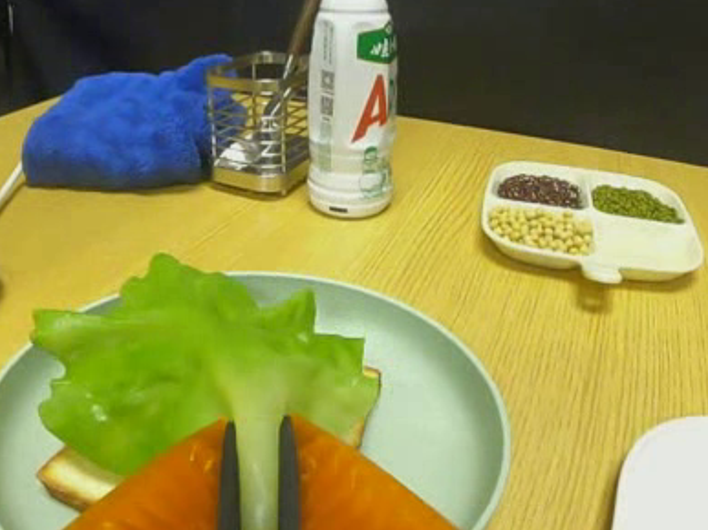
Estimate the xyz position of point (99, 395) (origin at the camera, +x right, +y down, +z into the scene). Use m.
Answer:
(-0.072, 0.046, 0.161)

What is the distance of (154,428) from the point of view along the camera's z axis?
156 mm

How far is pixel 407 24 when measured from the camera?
0.59 meters

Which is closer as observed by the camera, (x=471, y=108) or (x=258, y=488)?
(x=258, y=488)

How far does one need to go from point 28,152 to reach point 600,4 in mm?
548

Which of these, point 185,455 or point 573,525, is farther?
point 573,525

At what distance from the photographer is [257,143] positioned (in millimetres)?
448

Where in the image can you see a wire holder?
(255,125)

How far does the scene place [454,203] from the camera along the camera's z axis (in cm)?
46.9

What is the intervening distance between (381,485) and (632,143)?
0.56m

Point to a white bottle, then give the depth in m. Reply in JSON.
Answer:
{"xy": [352, 92], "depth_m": 0.383}

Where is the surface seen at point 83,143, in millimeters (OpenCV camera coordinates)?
(-210, -106, 424)

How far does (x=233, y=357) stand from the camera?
0.565ft

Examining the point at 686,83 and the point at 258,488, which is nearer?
the point at 258,488

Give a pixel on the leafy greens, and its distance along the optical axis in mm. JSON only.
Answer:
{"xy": [191, 359], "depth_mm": 171}

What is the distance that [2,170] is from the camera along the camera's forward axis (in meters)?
0.47

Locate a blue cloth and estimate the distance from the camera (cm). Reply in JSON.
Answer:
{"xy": [127, 127], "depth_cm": 43.8}

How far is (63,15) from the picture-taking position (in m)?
0.78

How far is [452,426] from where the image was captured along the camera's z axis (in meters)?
0.23

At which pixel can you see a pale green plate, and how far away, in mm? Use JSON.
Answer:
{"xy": [438, 406], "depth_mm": 245}

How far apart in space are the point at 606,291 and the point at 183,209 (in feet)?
1.02

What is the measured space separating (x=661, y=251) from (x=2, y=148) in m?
0.60
